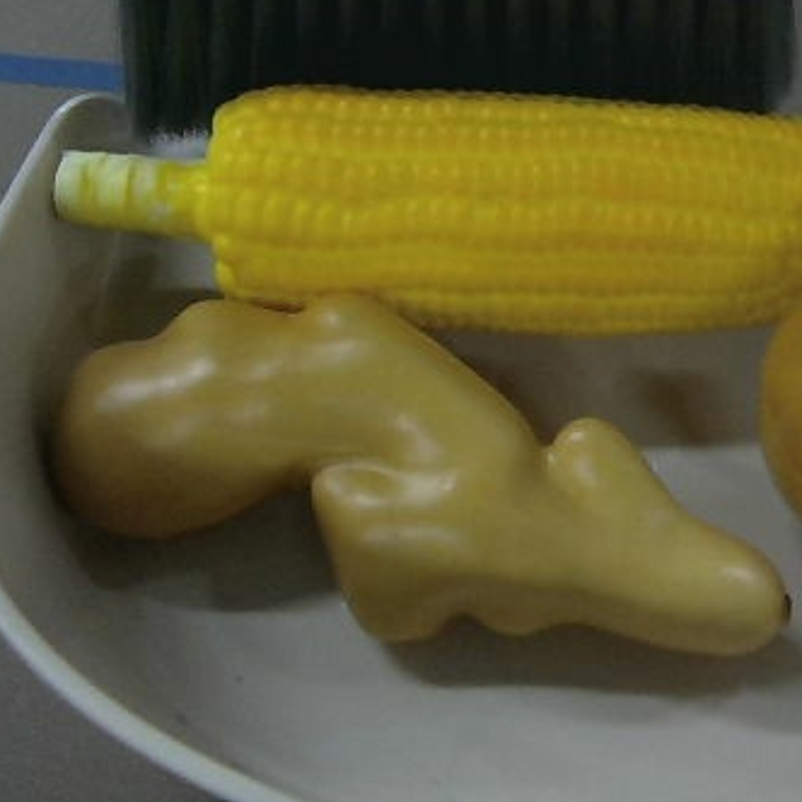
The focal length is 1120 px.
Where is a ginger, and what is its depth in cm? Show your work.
Pixel: (450, 515)
Edge pixels: (90, 355), (776, 630)
Size in pixels = sqrt((776 - 90)^2 + (630 - 355)^2) = 739 px
True size: about 13.1 cm
Depth = focal length * true size / size in pixels = 1120 * 13.1 / 739 = 19.9 cm
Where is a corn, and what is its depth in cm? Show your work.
Pixel: (481, 211)
Edge pixels: (491, 327), (501, 95)
Size in pixels = sqrt((501 - 491)^2 + (327 - 95)^2) = 232 px
True size: about 4.4 cm
Depth = focal length * true size / size in pixels = 1120 * 4.4 / 232 = 21.2 cm
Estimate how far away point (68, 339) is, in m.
0.23
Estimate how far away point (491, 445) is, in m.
0.19
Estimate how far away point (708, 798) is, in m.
0.20
